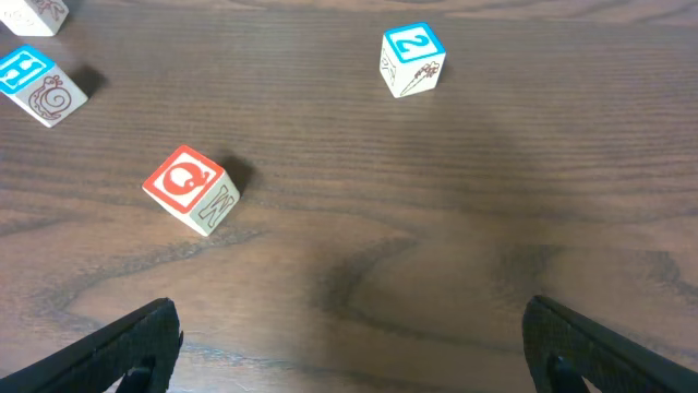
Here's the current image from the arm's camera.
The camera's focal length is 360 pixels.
Which way should the cube at (x=37, y=85) be pushed to move it toward the nearest side edge of the photo, left or right?
Answer:
left
Which side of the block at (x=412, y=52) is the inner side, facing the cube at (x=37, y=85), in the image, right or left?
Answer:
left
